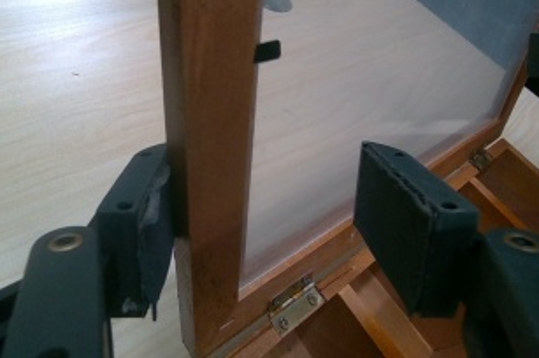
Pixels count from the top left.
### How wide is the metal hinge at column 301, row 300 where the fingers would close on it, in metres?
0.01m

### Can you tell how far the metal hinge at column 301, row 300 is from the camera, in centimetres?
14cm

